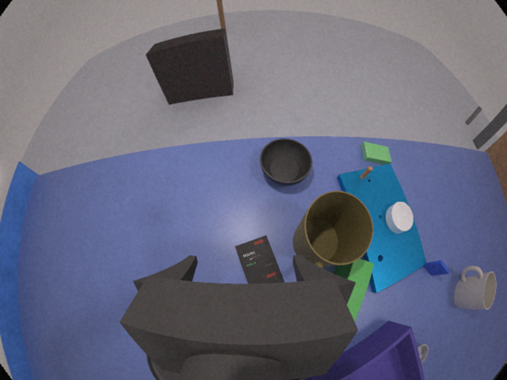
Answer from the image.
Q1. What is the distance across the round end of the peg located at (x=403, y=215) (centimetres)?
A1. 5.2

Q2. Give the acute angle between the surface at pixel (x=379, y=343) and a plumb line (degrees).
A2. 0

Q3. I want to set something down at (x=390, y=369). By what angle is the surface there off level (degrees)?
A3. 0

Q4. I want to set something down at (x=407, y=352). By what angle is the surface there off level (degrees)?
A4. 90

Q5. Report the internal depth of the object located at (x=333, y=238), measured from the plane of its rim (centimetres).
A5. 10.2

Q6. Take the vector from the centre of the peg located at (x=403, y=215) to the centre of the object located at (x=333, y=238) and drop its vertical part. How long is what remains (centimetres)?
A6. 16.0

